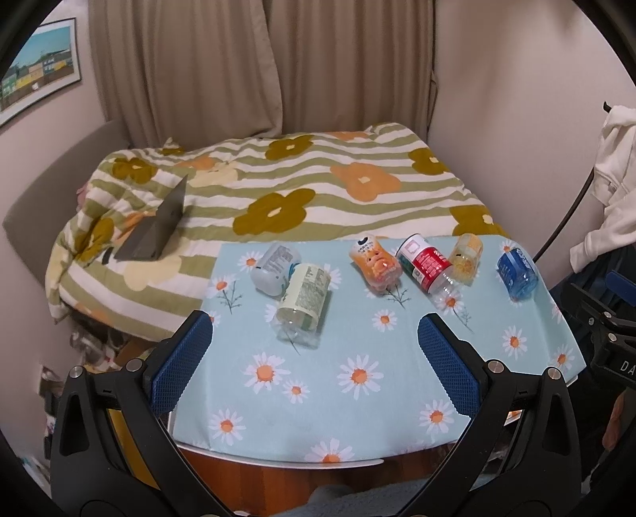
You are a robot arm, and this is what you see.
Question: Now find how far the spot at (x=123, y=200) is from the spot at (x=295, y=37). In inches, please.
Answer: 49.8 inches

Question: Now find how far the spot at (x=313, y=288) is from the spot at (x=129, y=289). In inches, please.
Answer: 27.7 inches

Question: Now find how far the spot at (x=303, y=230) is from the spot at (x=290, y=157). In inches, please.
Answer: 21.8 inches

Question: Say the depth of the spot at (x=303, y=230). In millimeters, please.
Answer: 754 millimeters

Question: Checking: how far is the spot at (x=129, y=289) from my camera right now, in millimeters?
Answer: 646 millimeters

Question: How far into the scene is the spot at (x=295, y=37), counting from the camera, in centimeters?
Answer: 103.4 centimeters

